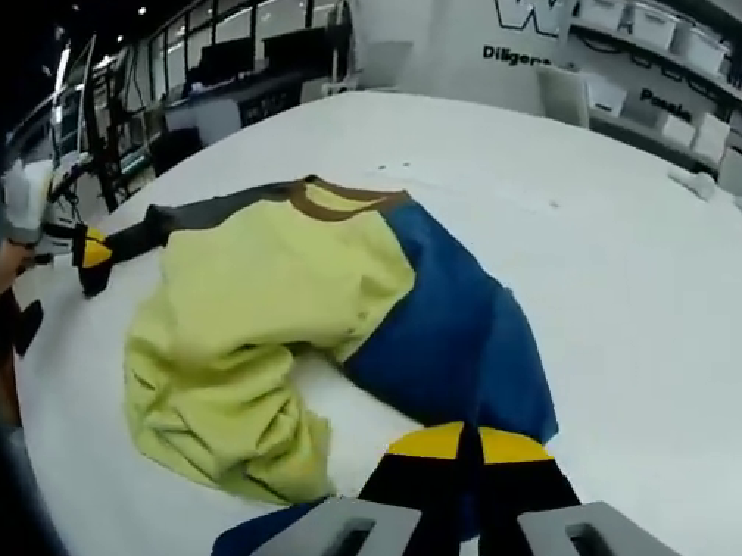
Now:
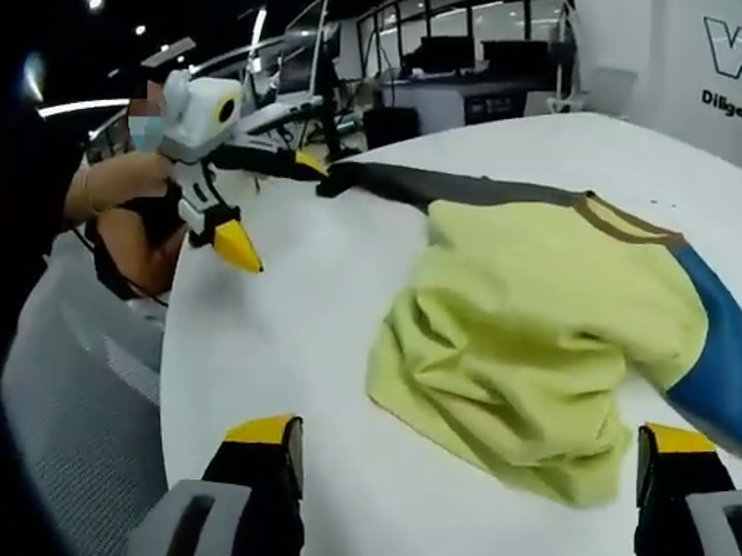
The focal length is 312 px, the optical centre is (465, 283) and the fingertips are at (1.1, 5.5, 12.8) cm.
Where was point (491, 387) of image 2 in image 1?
[182, 417]
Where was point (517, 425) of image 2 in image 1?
[205, 445]
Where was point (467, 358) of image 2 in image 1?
[172, 393]
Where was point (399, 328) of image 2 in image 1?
[129, 381]
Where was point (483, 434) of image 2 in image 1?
[195, 458]
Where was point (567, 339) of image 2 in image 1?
[219, 358]
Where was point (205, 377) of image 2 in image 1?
out of view
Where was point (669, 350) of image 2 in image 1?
[343, 328]
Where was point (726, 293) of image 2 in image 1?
[445, 240]
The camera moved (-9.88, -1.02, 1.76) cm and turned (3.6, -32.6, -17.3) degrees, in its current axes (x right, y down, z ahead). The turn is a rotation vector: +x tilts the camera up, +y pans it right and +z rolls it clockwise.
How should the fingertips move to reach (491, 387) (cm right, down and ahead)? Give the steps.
In image 1: (182, 417)
Lens distortion: too large to triangulate
Depth by eye ≈ 15.3 cm
Right of the camera ≈ 1.3 cm
Down from the camera ≈ 5.3 cm
From the fingertips = (right, down, depth) - fingertips = (1.3, 5.3, 15.3) - (1.1, 5.5, 12.8) = (0.2, -0.2, 2.5) cm
Between the fingers? no
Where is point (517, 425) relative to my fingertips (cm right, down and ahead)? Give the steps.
In image 1: (205, 445)
Lens distortion: too large to triangulate
Depth by eye ≈ 14.3 cm
Right of the camera ≈ 2.6 cm
Down from the camera ≈ 7.1 cm
From the fingertips = (right, down, depth) - fingertips = (2.6, 7.1, 14.3) - (1.1, 5.5, 12.8) = (1.5, 1.6, 1.5) cm
Between the fingers? no
